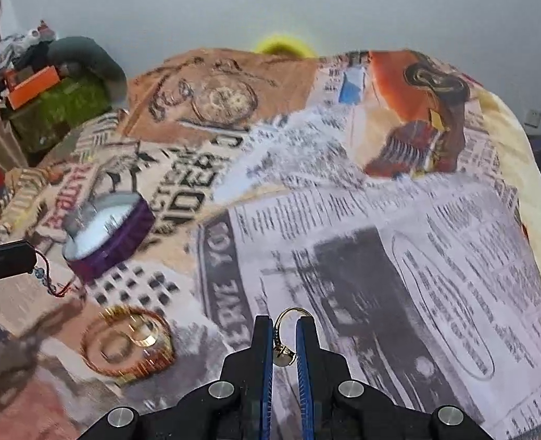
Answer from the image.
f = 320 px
1. I want to know how far point (416, 87) is from the camera.
[A] 24.2 cm [B] 53.7 cm [C] 36.0 cm
B
2. What's the camera depth reading for point (380, 138)?
[A] 41.0 cm [B] 20.8 cm
A
3. Depth of point (134, 230) from the viewer?
[A] 48.0 cm [B] 29.0 cm [C] 17.5 cm
B
4. Looking at this photo, would you say point (61, 139) is nearer to the camera than point (227, 231)?
[A] Yes [B] No
B
